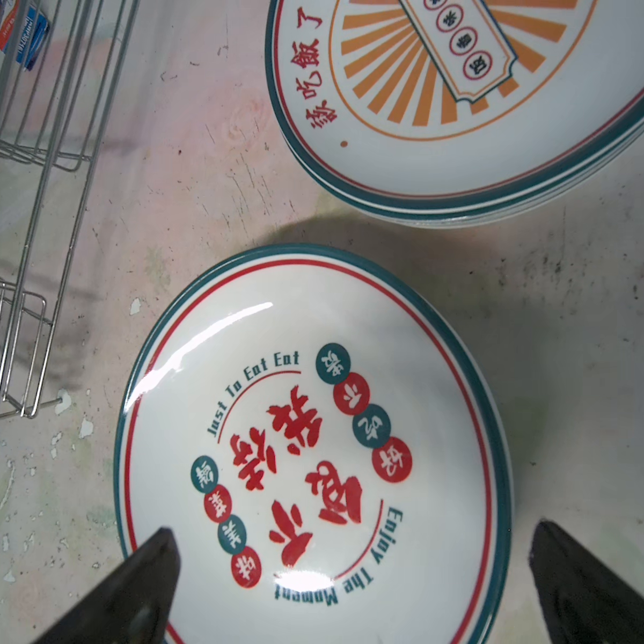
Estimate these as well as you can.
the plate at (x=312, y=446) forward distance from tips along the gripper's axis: 75 millimeters.
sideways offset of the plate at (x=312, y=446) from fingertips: Left by 17 millimeters.
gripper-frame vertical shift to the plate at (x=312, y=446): Down by 37 millimeters.
